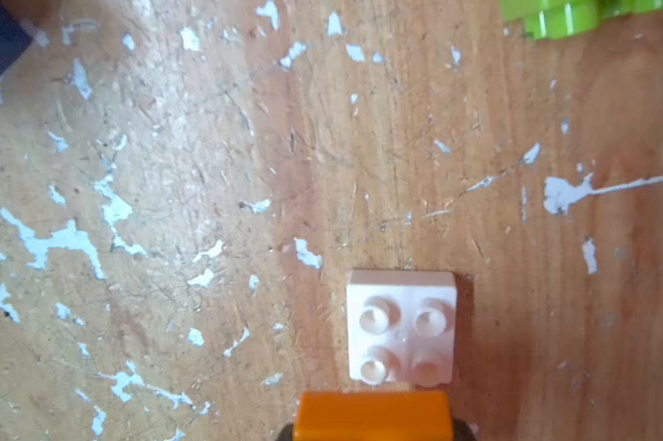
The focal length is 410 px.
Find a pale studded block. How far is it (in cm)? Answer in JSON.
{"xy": [401, 304], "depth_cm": 12.0}
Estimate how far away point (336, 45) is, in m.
0.110
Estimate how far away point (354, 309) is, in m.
0.123
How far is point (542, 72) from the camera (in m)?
0.109
